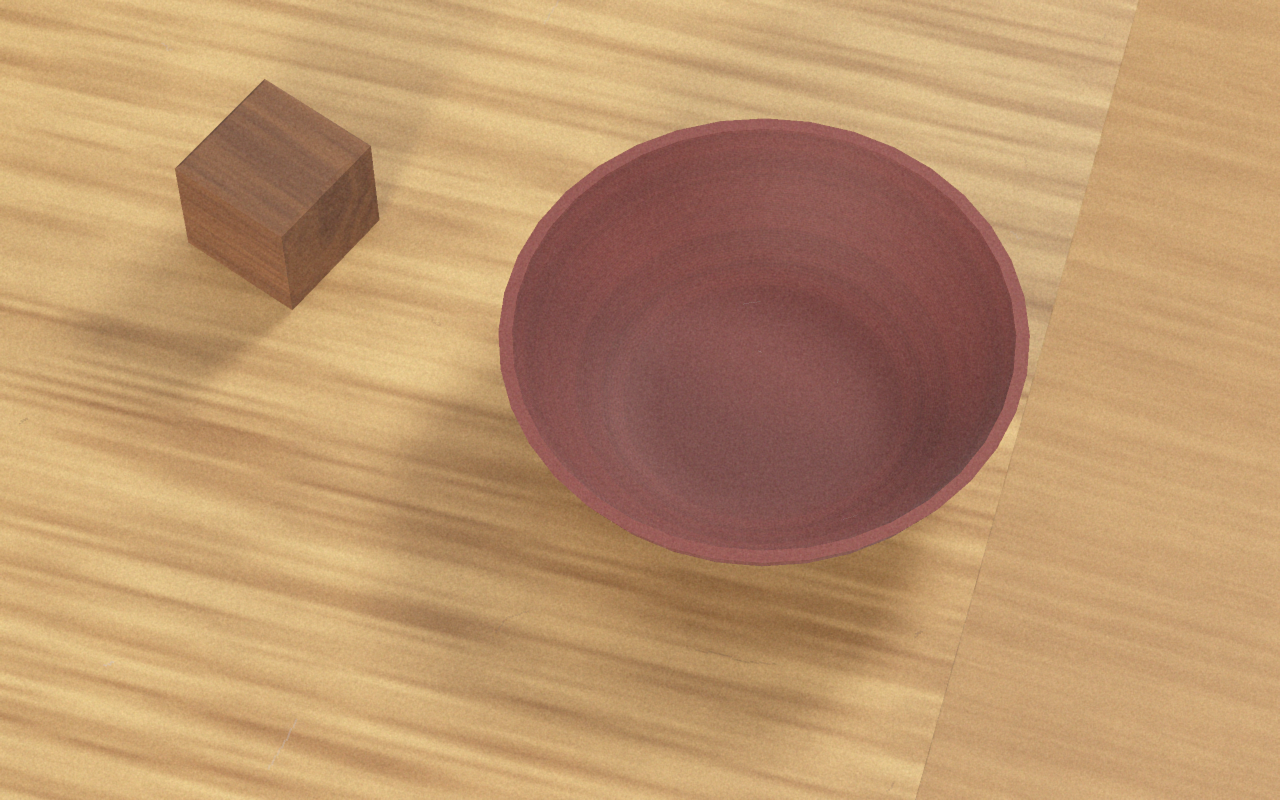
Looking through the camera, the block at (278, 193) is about 977 mm away.
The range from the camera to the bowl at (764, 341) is 987 mm.
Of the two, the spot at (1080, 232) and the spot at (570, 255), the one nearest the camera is the spot at (570, 255).
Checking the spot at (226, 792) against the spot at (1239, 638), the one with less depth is the spot at (226, 792).
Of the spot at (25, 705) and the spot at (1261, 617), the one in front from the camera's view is the spot at (25, 705).
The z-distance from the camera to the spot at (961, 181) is 1015 mm.
